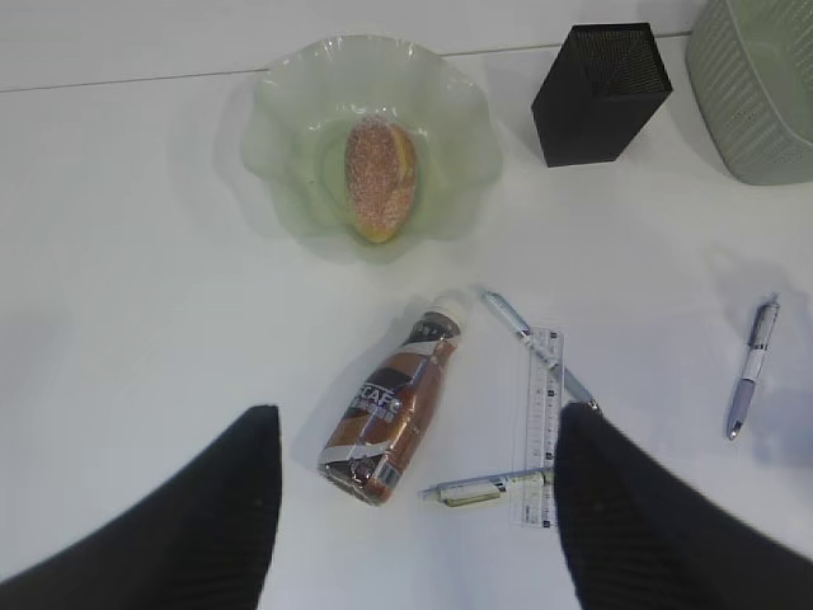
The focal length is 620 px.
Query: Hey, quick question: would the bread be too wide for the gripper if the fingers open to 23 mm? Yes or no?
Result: yes
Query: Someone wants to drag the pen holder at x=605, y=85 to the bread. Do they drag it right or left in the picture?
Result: left
